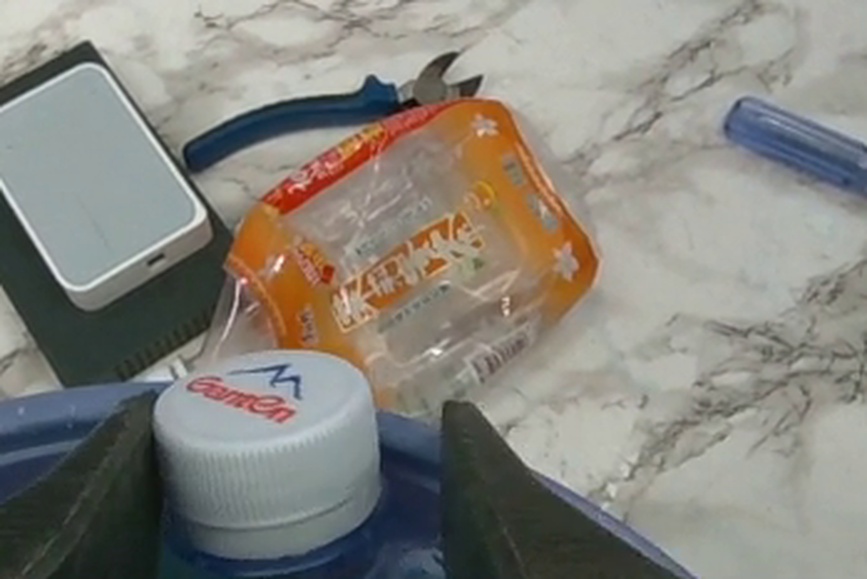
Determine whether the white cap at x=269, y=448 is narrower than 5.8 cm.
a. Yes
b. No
a. Yes

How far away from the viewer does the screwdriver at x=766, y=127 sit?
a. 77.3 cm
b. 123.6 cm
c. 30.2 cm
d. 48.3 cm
d. 48.3 cm

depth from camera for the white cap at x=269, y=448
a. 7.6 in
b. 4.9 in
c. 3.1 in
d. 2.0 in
b. 4.9 in

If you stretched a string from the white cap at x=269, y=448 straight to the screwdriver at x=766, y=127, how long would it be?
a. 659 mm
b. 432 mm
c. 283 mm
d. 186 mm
b. 432 mm

